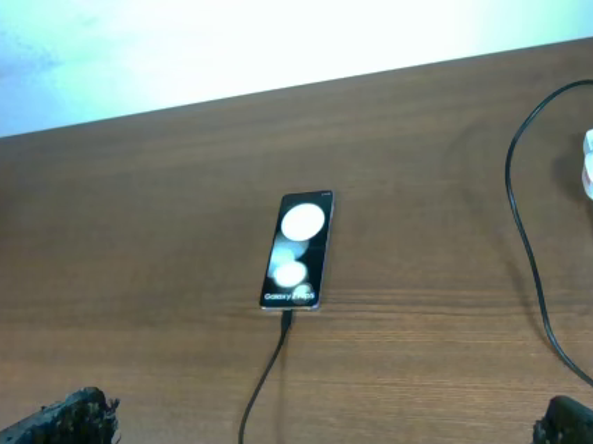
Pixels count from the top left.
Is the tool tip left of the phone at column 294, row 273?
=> no
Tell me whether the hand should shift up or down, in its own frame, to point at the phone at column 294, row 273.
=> down
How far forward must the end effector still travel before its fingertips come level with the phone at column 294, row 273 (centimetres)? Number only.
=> 39.5
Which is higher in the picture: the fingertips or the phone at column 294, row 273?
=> the phone at column 294, row 273
